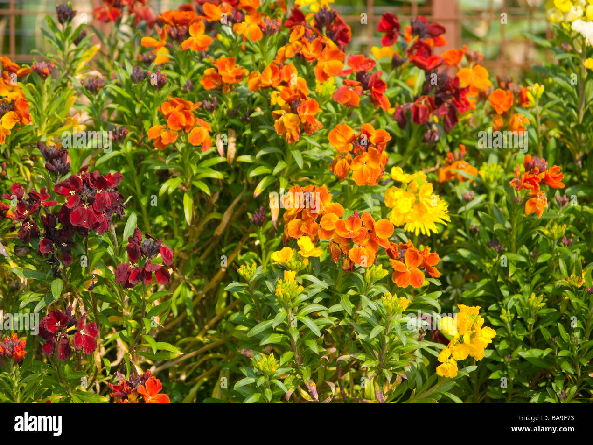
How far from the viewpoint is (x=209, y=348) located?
89.3 inches

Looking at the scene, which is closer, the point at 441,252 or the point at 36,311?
the point at 36,311

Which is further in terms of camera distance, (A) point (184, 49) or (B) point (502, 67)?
(B) point (502, 67)

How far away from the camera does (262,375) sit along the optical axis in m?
1.91

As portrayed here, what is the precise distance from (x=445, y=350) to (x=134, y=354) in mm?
1054

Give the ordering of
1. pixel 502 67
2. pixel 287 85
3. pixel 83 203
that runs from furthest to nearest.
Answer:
pixel 502 67 → pixel 287 85 → pixel 83 203

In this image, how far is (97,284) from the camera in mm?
1966

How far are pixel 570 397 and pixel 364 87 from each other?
1.30 meters

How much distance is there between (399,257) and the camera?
1927mm

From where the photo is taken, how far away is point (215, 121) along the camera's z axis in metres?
2.26

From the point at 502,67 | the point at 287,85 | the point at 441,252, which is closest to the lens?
the point at 287,85

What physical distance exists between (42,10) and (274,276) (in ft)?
13.9

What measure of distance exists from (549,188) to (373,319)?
1.11m

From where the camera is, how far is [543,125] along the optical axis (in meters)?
2.78

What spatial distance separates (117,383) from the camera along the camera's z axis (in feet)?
6.31

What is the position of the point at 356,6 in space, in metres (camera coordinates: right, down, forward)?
(0.60, -2.16, 6.02)

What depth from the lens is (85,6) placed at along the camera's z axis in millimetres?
4873

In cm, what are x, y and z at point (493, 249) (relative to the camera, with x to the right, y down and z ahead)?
(73, 10, 223)

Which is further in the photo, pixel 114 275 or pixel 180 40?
pixel 180 40

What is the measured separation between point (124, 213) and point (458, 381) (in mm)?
1352

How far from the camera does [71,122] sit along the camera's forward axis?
97.3 inches

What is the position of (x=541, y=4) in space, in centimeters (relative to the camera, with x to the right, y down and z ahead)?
(284, -252, 696)

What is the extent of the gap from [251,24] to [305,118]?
1.75 feet
